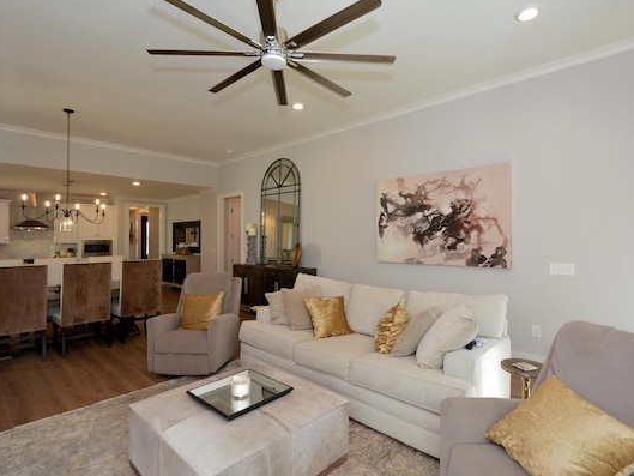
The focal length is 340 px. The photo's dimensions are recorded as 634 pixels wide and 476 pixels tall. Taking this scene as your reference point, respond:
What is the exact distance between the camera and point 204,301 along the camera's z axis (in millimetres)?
3681

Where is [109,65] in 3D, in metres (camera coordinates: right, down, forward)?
(-1.96, -1.63, 3.15)

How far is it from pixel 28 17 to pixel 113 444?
3.12m

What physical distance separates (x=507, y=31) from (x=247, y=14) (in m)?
2.06

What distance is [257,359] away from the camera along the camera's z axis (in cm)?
340

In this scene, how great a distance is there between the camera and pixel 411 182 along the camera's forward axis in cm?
428

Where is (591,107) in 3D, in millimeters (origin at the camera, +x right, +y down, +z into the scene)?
(2501, -1194, 3119)

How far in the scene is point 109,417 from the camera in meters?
2.61

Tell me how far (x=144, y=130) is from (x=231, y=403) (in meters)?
4.49

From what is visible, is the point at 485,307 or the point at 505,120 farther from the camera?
the point at 505,120

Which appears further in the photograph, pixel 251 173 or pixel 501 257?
pixel 251 173

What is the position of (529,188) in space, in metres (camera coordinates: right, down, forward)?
(2.14, -0.50, 3.46)

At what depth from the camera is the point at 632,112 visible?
116 inches

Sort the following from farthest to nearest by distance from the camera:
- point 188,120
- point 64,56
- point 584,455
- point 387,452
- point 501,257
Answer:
1. point 188,120
2. point 501,257
3. point 64,56
4. point 387,452
5. point 584,455

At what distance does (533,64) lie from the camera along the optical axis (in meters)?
3.27

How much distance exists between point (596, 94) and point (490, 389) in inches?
110

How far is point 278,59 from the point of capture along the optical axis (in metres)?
1.97

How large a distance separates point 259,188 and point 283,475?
207 inches

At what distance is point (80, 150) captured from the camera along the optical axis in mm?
5430

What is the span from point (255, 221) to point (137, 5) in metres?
4.35

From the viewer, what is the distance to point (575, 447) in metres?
1.24

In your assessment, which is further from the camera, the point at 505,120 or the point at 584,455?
the point at 505,120

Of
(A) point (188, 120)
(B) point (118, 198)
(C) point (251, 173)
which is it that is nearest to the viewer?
(A) point (188, 120)
